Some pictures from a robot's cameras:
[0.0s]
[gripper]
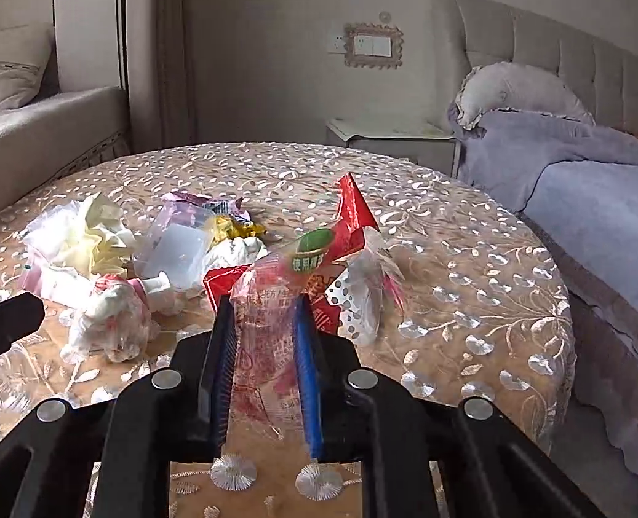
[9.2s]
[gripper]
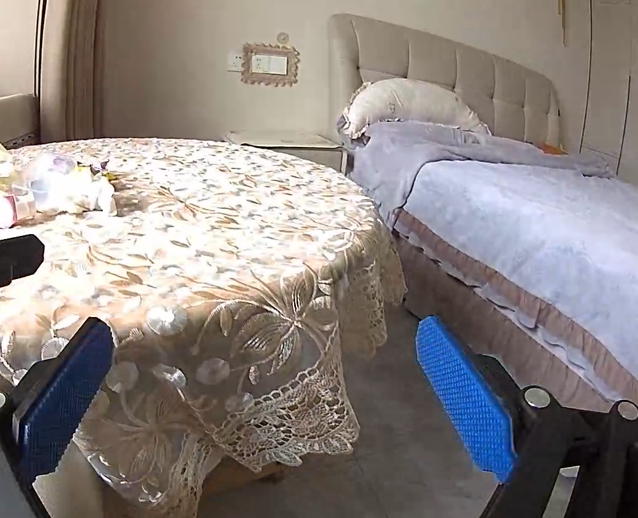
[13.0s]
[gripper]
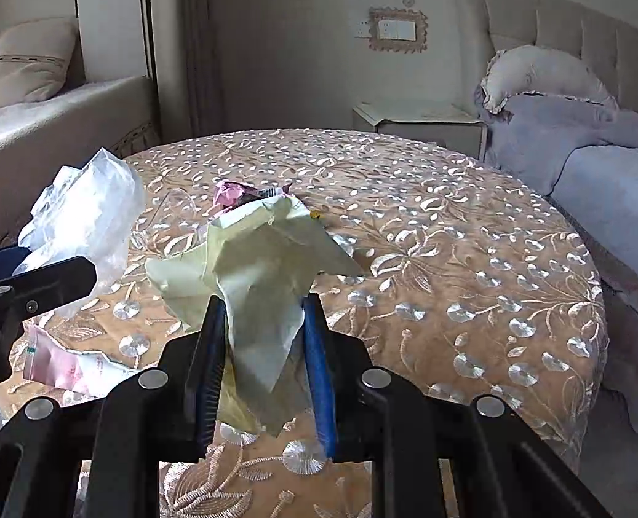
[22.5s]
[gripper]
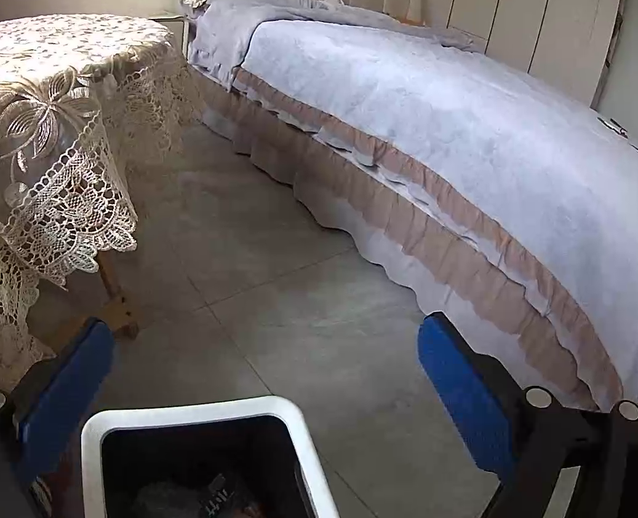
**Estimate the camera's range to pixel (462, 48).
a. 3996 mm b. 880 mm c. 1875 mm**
c

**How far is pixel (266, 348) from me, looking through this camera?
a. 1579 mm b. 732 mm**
b

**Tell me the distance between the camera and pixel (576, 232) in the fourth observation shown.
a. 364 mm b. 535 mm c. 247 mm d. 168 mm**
b

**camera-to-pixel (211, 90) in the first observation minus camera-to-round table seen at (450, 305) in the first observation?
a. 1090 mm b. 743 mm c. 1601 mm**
a

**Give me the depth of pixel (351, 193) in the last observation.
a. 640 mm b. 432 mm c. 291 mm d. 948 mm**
d

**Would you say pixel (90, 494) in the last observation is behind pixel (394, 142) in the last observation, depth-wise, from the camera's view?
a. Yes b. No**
b

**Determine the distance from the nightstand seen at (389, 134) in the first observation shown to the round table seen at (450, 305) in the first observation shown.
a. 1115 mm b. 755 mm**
a

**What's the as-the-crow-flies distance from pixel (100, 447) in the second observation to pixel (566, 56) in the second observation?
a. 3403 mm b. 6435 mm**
a

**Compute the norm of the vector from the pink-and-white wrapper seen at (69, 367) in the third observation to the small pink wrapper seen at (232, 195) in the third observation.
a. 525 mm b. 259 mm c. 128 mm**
b

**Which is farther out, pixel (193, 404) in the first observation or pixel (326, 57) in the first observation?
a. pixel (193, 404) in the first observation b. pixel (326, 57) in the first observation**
b

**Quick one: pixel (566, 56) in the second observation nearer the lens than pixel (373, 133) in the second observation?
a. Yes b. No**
b

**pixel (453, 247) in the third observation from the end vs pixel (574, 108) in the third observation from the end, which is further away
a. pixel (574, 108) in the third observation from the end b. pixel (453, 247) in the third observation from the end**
a

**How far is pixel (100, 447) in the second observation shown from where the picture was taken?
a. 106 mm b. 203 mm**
b

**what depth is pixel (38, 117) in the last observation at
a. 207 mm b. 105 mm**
a

